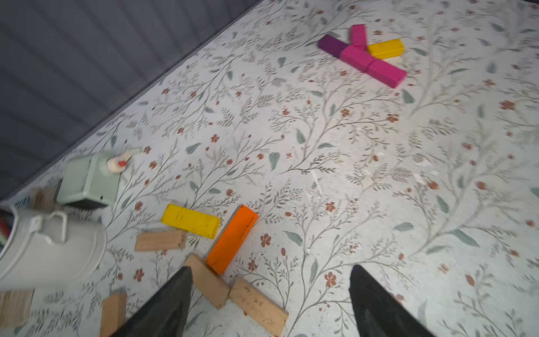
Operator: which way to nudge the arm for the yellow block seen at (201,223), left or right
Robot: Left.
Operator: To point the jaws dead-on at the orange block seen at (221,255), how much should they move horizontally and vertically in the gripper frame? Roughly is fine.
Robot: 7 centimetres to the left; 13 centimetres down.
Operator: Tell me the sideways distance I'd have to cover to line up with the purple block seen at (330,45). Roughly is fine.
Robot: 12 centimetres to the right.
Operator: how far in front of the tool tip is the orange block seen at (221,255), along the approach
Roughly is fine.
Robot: 12 centimetres.
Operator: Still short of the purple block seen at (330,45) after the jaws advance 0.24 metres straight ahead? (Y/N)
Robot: Y.
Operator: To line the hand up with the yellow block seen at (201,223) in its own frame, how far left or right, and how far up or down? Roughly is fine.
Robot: 10 centimetres to the left; 11 centimetres down.
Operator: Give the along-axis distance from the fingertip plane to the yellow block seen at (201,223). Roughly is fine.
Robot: 15 centimetres.
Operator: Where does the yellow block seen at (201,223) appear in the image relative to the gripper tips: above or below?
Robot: Above.
